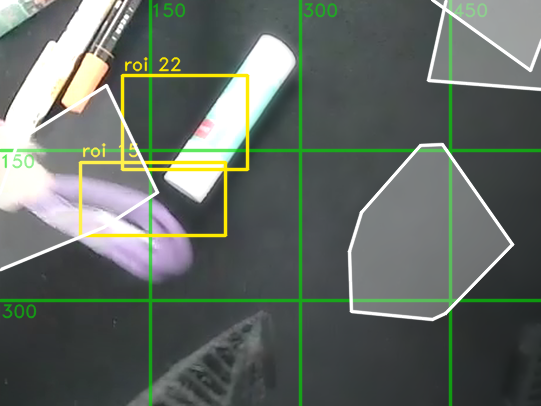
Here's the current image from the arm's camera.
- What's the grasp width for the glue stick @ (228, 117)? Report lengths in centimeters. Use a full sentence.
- The glue stick @ (228, 117) is roughly 1.9 centimeters across.
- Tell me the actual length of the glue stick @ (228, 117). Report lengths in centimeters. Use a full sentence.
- In real life, the glue stick @ (228, 117) is about 8.4 centimeters long.
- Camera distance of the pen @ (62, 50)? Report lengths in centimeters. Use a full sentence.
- The pen @ (62, 50) has a depth from the camera of 23.9 centimeters.
